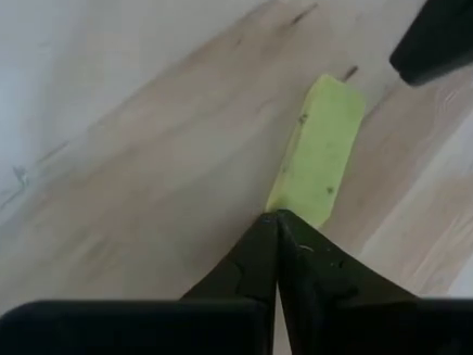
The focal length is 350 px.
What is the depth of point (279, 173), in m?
0.114
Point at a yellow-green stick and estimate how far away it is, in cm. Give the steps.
Pixel: (318, 152)
Edge pixels: (289, 140), (347, 160)
Apparent size = √((347 − 289)² + (160 − 140)²) = 61 px
True size ≈ 2.2 cm
Depth = focal length × true size ÷ apparent size = 350 × 2.2 ÷ 61 = 12.6 cm
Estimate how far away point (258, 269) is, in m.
0.067
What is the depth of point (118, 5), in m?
0.098
